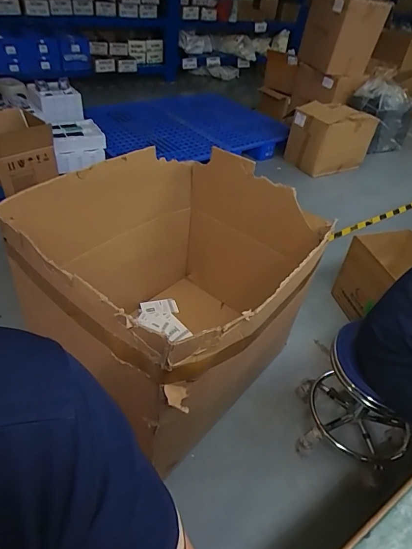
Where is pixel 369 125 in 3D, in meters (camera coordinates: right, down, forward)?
(1.048, -0.960, 2.377)

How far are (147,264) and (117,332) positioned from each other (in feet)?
2.574

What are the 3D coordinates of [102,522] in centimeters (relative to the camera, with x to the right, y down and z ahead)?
(-5.8, 13.9, 20.4)

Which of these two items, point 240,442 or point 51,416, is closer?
point 51,416

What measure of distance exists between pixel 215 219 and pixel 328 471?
3.083 ft

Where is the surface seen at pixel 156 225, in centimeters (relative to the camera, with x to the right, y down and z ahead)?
(-18.6, -18.2, 137.6)

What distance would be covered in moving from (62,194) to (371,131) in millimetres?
2173

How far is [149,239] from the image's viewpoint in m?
1.395

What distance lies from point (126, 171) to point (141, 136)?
1.323 metres

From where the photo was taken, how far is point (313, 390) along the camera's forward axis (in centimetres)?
124.1

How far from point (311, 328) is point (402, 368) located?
2.820 feet

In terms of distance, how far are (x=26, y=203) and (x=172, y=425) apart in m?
0.633

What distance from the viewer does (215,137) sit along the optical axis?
2.553 metres

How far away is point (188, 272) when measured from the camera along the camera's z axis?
1659mm

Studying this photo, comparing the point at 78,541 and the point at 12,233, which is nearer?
the point at 78,541

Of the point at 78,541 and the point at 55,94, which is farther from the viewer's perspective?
the point at 55,94

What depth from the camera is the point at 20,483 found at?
16.6 centimetres

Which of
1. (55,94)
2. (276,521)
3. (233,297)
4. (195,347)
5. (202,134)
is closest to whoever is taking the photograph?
(195,347)

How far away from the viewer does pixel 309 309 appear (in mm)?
1744

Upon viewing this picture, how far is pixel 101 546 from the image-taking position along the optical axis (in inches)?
8.22

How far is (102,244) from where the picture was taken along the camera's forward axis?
1.228 meters

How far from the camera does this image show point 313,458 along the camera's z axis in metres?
1.131

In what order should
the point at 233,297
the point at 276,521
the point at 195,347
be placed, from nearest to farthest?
the point at 195,347
the point at 276,521
the point at 233,297
